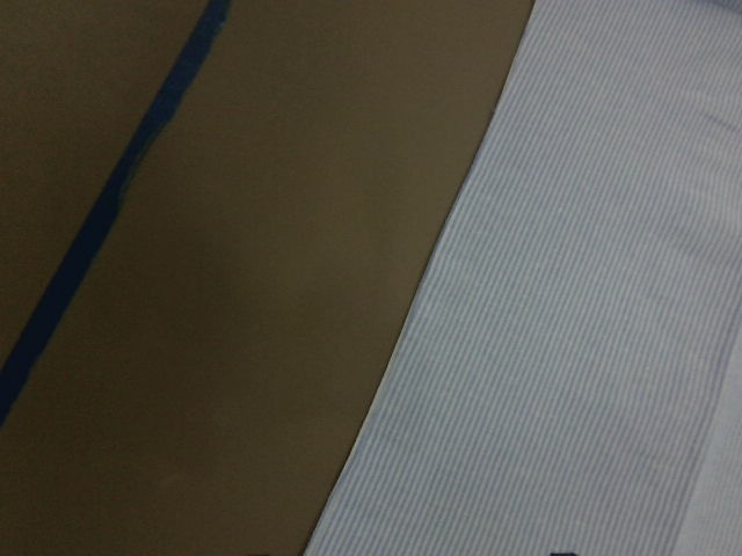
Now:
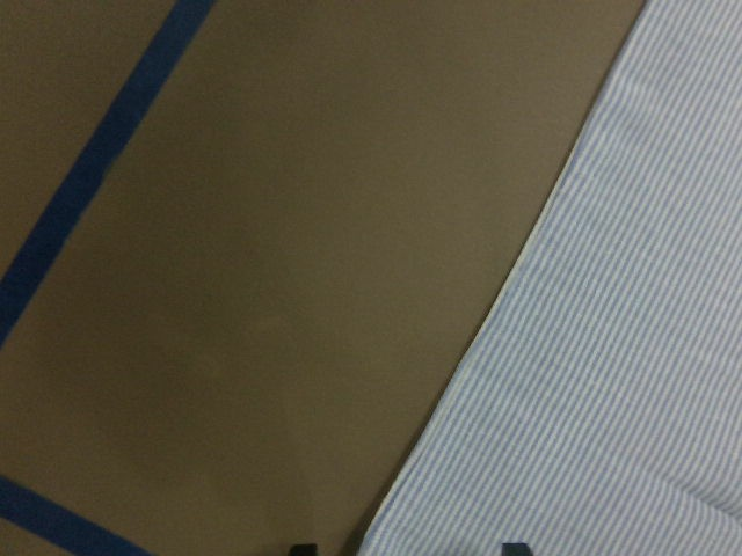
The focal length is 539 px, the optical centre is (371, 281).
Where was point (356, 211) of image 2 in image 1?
[237, 381]
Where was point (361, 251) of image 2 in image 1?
[242, 414]
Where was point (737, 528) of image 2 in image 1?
out of view
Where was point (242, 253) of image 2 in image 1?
[144, 425]
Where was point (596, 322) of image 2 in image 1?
[436, 452]
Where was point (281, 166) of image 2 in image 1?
[173, 350]
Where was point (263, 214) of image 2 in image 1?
[160, 392]
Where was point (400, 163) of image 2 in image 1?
[271, 339]
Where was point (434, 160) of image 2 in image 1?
[298, 333]
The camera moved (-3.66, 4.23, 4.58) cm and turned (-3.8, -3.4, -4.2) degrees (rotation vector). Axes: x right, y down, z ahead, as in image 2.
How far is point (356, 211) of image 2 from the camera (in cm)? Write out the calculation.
Same point in image 1: (237, 381)
Lens distortion: small
Corrected for the turn = (237, 381) rotated by (3.8, 3.4, 4.2) degrees = (266, 335)
Parallax in y = 335 − 211 = 124 px
Pixels from centre = 335 − 281 = 54 px
Depth = (focal length × move down − pixels from centre × move ahead) ÷ parallax = (539 × 4.23 − 54 × 4.58) ÷ 124 = (2279.97 − 247.32) ÷ 124 = 2032.65 ÷ 124 = 16.4 cm
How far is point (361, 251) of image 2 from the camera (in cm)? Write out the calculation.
Same point in image 1: (242, 414)
Lens distortion: small
Corrected for the turn = (242, 414) rotated by (3.8, 3.4, 4.2) degrees = (269, 367)
Parallax in y = 367 − 251 = 116 px
Pixels from centre = 367 − 281 = 86 px
Depth = (focal length × move down − pixels from centre × move ahead) ÷ parallax = (539 × 4.23 − 86 × 4.58) ÷ 116 = (2279.97 − 393.88) ÷ 116 = 1886.09 ÷ 116 = 16.3 cm
